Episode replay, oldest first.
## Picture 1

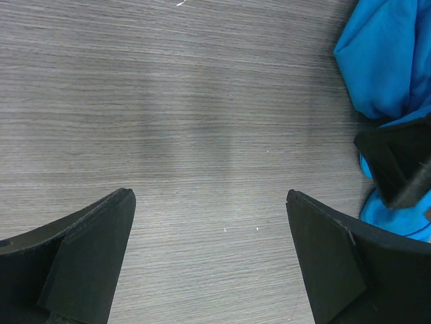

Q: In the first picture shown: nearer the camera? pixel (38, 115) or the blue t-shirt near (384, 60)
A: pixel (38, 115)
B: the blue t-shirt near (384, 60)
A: A: pixel (38, 115)
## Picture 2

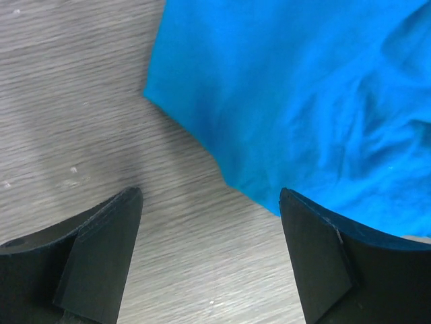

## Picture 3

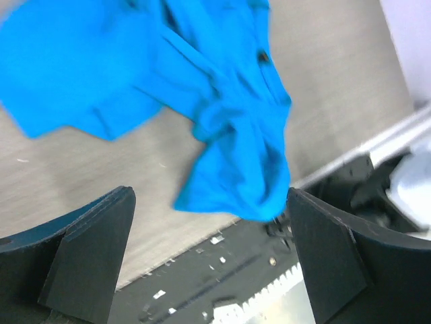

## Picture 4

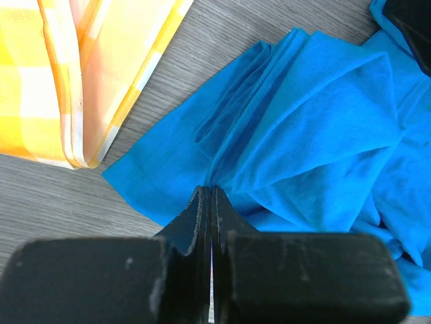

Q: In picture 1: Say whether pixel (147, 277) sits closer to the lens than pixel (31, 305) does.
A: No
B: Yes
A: A: No
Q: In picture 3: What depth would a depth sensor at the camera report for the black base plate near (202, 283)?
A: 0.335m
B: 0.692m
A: A: 0.335m
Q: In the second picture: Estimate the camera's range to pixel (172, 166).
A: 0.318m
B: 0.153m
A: B: 0.153m
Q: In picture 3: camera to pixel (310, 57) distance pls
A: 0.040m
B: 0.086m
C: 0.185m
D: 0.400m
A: D: 0.400m
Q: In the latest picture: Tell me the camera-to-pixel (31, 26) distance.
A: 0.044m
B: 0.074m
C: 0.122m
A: C: 0.122m
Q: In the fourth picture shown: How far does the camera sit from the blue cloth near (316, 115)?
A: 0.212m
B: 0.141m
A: B: 0.141m
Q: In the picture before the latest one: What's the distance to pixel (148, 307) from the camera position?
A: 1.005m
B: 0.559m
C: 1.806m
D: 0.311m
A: D: 0.311m
